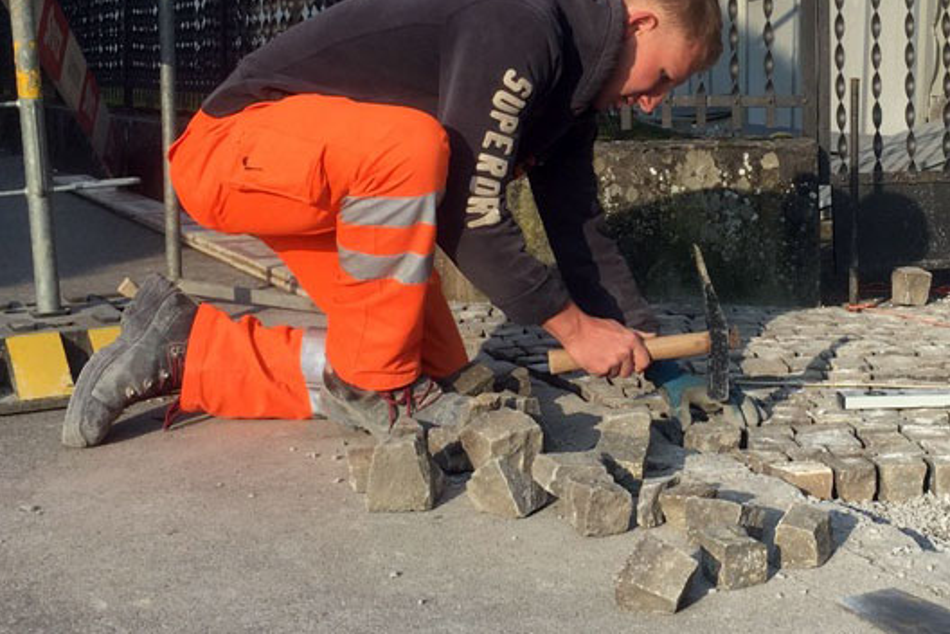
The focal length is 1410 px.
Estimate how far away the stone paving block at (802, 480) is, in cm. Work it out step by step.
Opposite edges: (768, 473), (834, 479)
Actual size ≈ 17.1 cm
Size in the image = √((834 − 768)² + (479 − 473)²) = 66 px
Depth = focal length × actual size ÷ size in the image = 1410 × 17.1 ÷ 66 = 365.3 cm
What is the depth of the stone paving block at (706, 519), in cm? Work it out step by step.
Opposite edges: (670, 520), (741, 524)
Actual size ≈ 15.5 cm
Size in the image = √((741 − 670)² + (524 − 520)²) = 71 px
Depth = focal length × actual size ÷ size in the image = 1410 × 15.5 ÷ 71 = 307.8 cm
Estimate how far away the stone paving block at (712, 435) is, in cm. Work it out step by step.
Opposite edges: (684, 436), (742, 438)
Actual size ≈ 16.2 cm
Size in the image = √((742 − 684)² + (438 − 436)²) = 58 px
Depth = focal length × actual size ÷ size in the image = 1410 × 16.2 ÷ 58 = 393.8 cm
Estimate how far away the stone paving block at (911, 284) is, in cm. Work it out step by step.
Opposite edges: (890, 286), (932, 286)
Actual size ≈ 19.5 cm
Size in the image = 932 − 890 = 42 px
Depth = focal length × actual size ÷ size in the image = 1410 × 19.5 ÷ 42 = 654.6 cm
